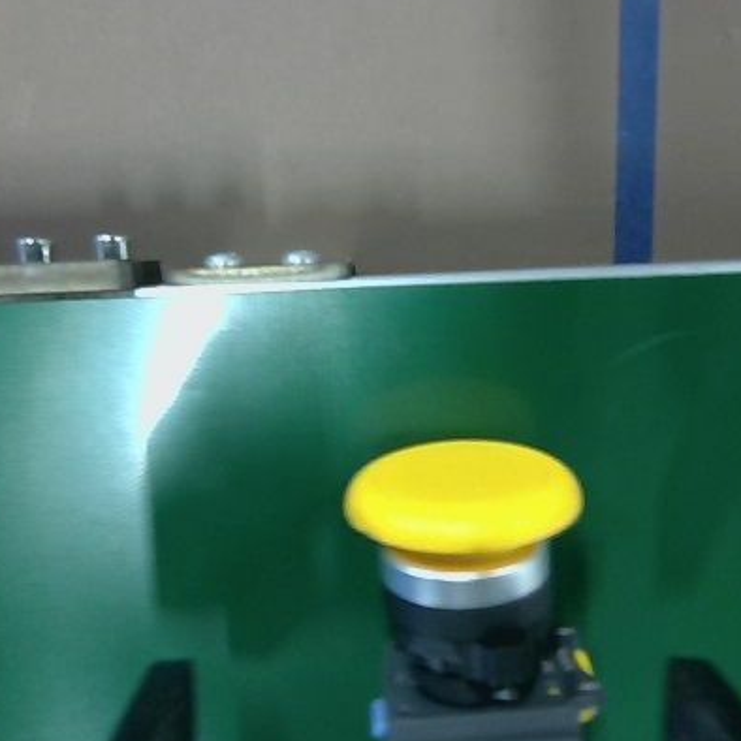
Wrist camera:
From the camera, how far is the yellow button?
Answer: 150 millimeters
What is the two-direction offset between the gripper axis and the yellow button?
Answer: 2 millimeters to the right; 37 millimeters up
